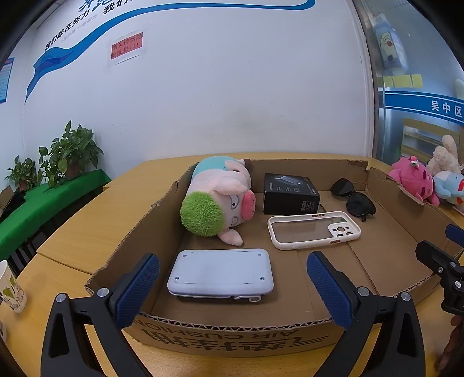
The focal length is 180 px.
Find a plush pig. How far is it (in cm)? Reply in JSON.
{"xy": [219, 200], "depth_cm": 22.7}
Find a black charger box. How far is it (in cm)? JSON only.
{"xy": [287, 194], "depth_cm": 29.4}
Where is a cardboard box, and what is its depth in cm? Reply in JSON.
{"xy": [290, 320], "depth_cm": 13.9}
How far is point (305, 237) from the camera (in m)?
0.253
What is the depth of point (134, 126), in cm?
83.5
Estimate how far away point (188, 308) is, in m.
0.158
